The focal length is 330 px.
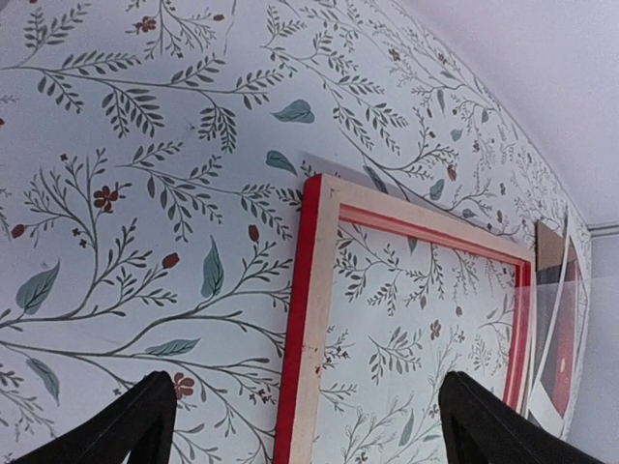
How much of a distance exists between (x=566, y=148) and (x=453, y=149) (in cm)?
35.9

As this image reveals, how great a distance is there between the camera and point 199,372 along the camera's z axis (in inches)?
6.36

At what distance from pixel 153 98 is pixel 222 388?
0.554ft

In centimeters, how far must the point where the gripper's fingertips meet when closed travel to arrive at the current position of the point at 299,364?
8.3

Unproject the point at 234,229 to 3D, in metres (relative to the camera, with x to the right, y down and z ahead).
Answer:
(-0.040, 0.001, 0.182)

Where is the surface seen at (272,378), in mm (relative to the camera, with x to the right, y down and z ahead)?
(-20, 90, 183)

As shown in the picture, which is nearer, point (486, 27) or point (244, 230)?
point (244, 230)

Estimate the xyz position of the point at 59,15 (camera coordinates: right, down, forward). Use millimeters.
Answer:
(-152, -130, 134)

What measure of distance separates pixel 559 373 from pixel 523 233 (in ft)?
1.059

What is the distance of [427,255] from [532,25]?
1.034ft

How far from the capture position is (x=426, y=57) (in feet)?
1.013

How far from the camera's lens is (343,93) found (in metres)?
0.238

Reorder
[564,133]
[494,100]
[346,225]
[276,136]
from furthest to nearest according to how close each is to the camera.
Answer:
1. [564,133]
2. [494,100]
3. [346,225]
4. [276,136]

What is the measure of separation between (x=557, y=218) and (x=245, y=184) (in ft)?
1.881

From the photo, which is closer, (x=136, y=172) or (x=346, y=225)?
(x=136, y=172)

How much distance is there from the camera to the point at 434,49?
322 millimetres

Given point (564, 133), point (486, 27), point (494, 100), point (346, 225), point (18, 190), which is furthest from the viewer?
point (564, 133)

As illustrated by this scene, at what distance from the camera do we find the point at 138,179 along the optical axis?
0.517ft

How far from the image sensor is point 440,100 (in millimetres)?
308

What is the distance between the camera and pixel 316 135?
0.720ft

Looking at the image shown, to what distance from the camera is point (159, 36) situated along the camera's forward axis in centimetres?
16.8

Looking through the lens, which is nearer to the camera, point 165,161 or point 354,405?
point 165,161

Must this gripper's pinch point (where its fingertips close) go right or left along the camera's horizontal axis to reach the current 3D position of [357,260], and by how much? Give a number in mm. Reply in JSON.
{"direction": "right", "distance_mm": 35}

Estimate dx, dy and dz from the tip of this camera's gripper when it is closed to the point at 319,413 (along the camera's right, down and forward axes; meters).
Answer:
(0.008, 0.071, 0.102)

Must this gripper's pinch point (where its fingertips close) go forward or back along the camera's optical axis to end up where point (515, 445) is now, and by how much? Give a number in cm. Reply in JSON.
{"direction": "back", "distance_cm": 4.2}

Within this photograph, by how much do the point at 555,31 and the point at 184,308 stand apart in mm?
474

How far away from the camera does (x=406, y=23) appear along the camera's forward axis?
0.989 feet
